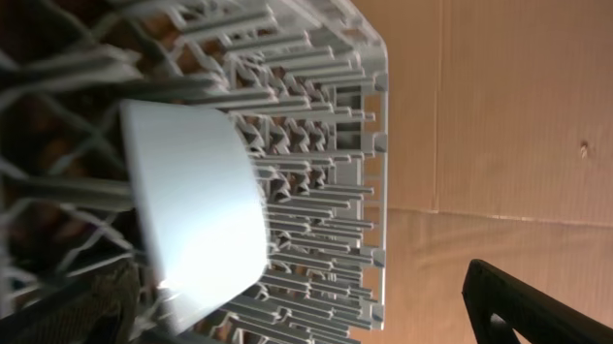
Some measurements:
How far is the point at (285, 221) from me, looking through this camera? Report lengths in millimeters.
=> The distance between the lens and the point at (285, 221) is 375 mm.
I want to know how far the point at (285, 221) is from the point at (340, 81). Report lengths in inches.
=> A straight line from the point at (285, 221) to the point at (340, 81) would be 8.9 in long.
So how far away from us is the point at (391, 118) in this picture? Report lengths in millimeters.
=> The point at (391, 118) sits 552 mm from the camera.
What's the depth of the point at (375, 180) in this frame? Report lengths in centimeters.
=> The point at (375, 180) appears at a camera distance of 51.4 cm.
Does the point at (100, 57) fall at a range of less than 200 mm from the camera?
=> Yes
